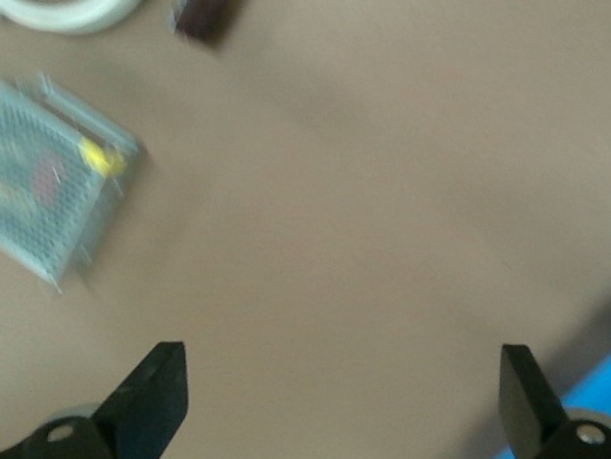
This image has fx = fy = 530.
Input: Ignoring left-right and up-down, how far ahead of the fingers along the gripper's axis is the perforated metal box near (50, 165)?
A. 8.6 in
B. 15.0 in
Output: A. 8.6 in
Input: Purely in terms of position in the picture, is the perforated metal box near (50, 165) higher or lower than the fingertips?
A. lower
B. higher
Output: B. higher
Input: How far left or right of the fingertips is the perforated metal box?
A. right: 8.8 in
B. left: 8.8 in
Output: B. left: 8.8 in
